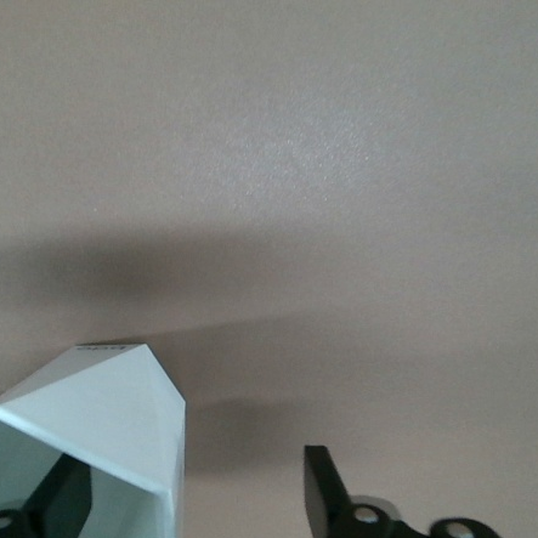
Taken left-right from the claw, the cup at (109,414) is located 2 centimeters left.
